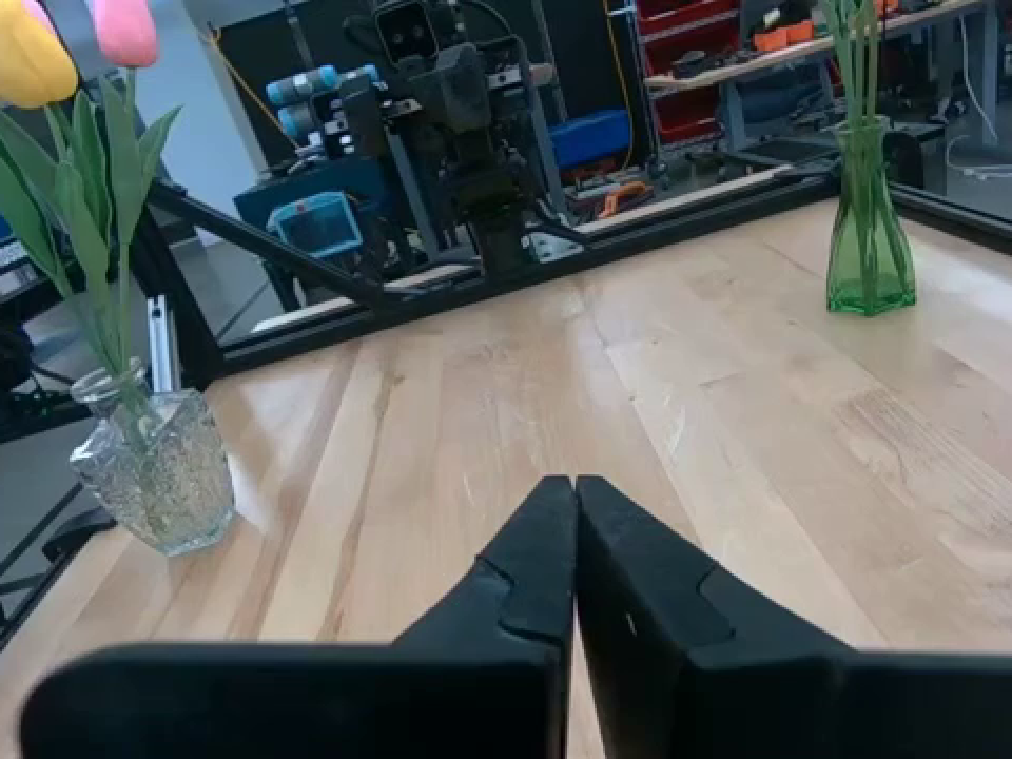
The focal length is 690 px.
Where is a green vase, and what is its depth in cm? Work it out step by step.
Location: (873, 287)
Endpoints: (852, 127), (873, 314)
Span in the image = √((873 - 852)² + (314 - 127)²) = 188 px
Real span ≈ 12.6 cm
Depth = focal length × real span / span in the image = 690 × 12.6 / 188 = 46.2 cm
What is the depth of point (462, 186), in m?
0.689
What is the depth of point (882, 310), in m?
0.475
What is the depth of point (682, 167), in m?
4.268
